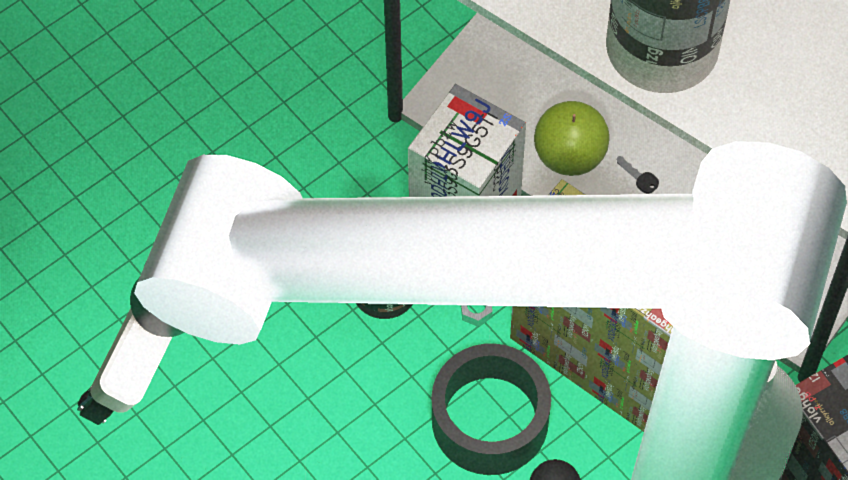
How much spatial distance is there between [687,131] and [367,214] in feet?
1.719

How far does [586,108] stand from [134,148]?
0.403m

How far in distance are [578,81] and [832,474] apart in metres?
0.476

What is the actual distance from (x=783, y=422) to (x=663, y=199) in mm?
495

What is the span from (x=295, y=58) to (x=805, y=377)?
0.541 metres

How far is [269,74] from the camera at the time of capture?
2073 mm

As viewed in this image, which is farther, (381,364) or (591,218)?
(381,364)

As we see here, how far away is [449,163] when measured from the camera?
181.2 cm

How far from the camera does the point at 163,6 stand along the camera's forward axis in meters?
2.106

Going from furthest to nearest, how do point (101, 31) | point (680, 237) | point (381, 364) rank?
1. point (101, 31)
2. point (381, 364)
3. point (680, 237)

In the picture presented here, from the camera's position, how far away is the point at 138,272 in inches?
78.15

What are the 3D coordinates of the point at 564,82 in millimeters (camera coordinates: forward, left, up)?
(2054, -126, 141)

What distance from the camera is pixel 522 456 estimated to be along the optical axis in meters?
1.882

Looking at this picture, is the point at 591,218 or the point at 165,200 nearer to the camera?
the point at 591,218

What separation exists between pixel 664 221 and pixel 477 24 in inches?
36.31

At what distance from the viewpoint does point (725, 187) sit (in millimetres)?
1163

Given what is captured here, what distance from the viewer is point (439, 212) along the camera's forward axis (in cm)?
125.5

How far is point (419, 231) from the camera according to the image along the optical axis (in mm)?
1254

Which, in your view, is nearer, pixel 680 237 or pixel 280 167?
pixel 680 237

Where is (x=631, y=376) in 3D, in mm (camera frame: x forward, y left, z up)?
(1843, -166, -109)

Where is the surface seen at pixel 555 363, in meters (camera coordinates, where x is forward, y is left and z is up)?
(1.930, -0.110, -0.104)

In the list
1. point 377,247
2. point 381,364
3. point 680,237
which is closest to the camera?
point 680,237

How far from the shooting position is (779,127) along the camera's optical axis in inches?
68.67
